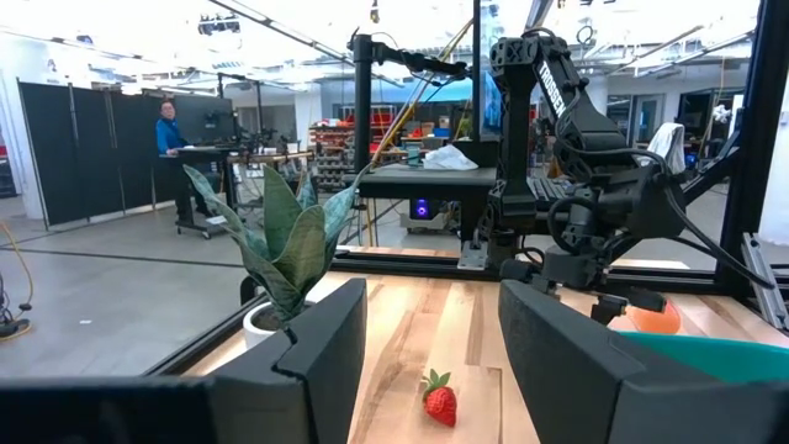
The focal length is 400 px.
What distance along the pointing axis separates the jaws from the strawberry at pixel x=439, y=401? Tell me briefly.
The strawberry at pixel x=439, y=401 is 183 mm ahead.
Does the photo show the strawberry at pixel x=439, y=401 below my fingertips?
Yes.
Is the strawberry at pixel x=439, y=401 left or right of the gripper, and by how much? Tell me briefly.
Looks like 25 mm right.
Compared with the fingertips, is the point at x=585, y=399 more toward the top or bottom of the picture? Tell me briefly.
The point at x=585, y=399 is nearer the bottom of the picture than the fingertips.
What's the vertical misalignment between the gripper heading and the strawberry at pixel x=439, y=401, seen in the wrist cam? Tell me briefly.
Nudge it 213 mm down.
